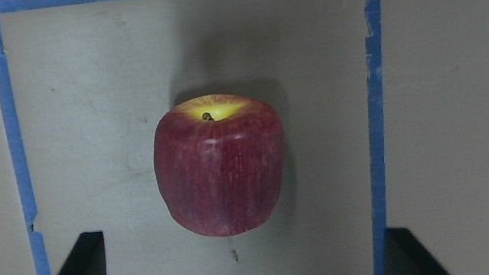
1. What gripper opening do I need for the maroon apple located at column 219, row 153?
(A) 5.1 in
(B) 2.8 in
(B) 2.8 in
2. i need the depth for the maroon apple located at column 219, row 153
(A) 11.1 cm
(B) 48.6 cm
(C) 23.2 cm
(C) 23.2 cm
